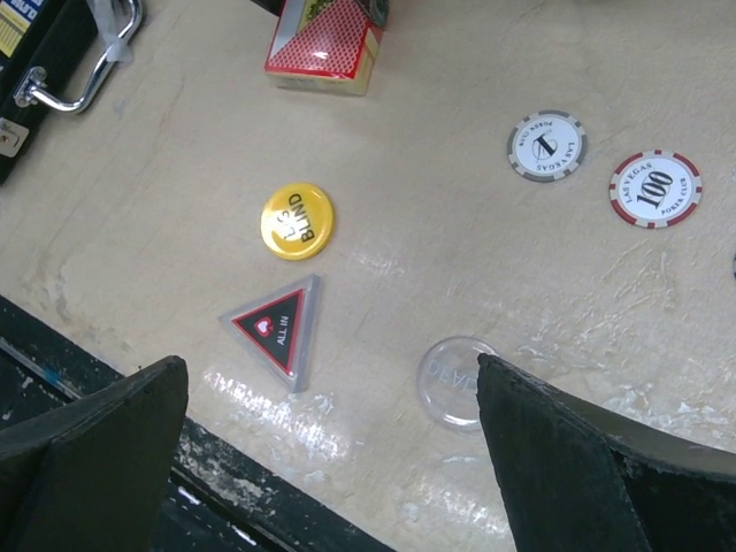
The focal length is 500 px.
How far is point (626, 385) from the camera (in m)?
0.242
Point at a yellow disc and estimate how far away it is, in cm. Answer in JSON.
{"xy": [297, 212], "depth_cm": 31.5}
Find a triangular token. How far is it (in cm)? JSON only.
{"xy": [270, 324], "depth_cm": 30.7}
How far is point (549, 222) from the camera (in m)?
0.265
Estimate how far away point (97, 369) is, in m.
0.364
